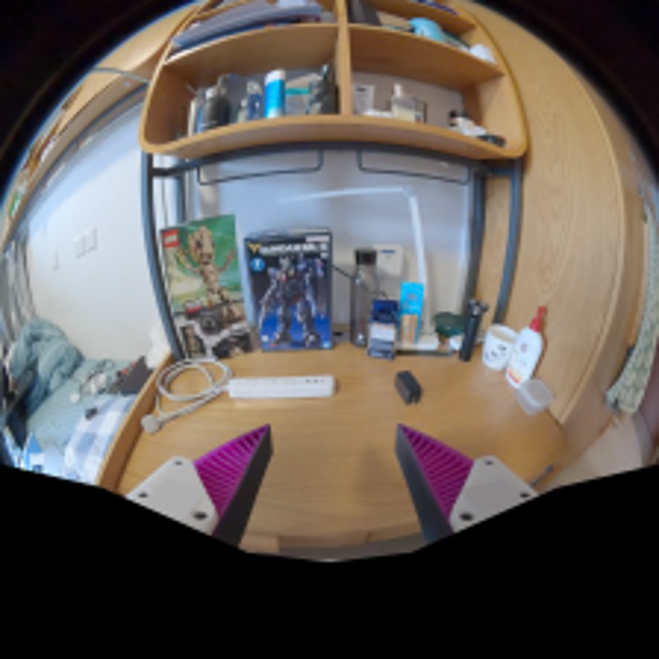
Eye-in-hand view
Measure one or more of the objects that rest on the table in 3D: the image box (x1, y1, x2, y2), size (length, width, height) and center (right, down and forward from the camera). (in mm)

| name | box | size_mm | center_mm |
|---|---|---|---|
| black power adapter | [394, 371, 421, 403] | [62, 31, 40] | [158, 123, 505] |
| white power strip | [229, 374, 335, 400] | [222, 31, 28] | [-102, 127, 525] |

